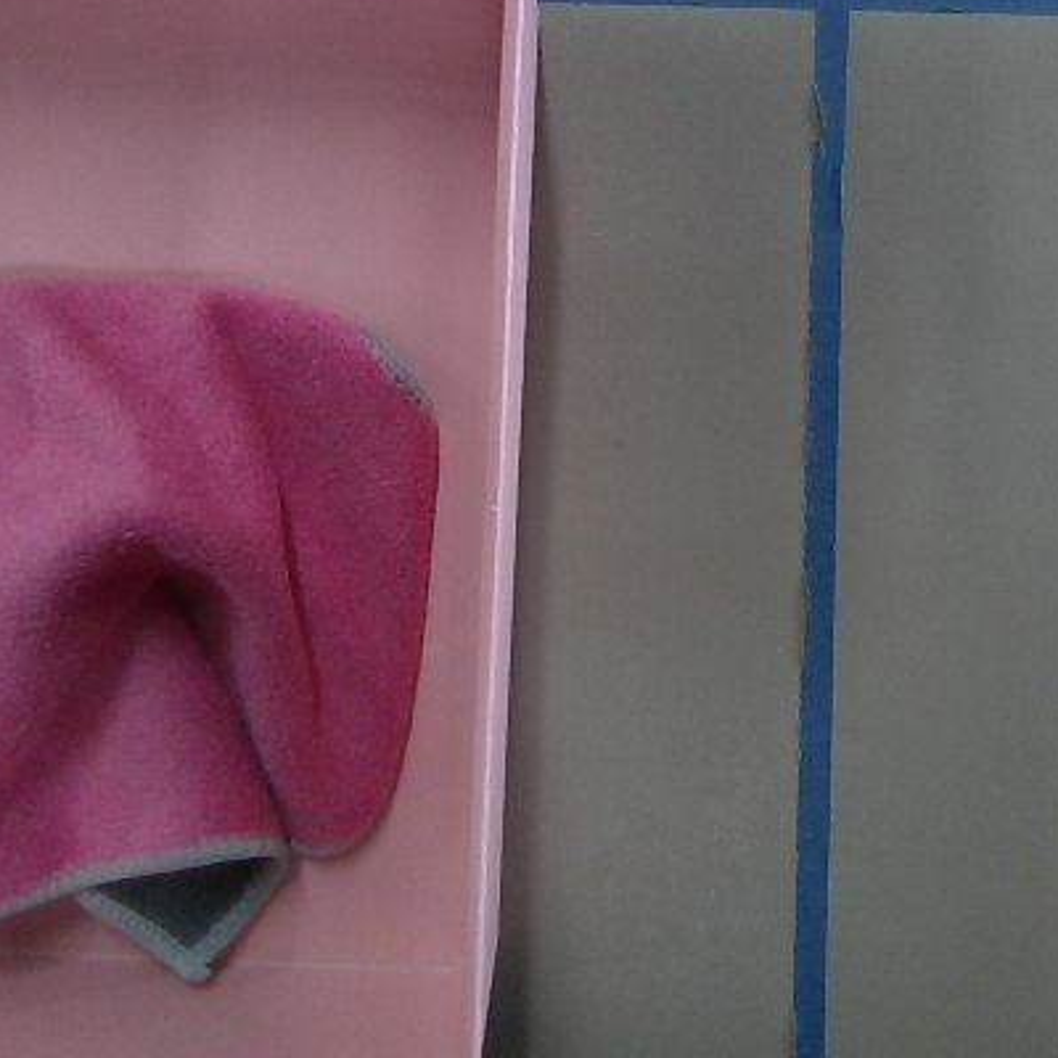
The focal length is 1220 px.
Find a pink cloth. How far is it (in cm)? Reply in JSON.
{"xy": [144, 503], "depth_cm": 32.3}
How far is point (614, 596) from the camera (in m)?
0.378
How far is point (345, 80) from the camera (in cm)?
36.9
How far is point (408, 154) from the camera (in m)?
0.371
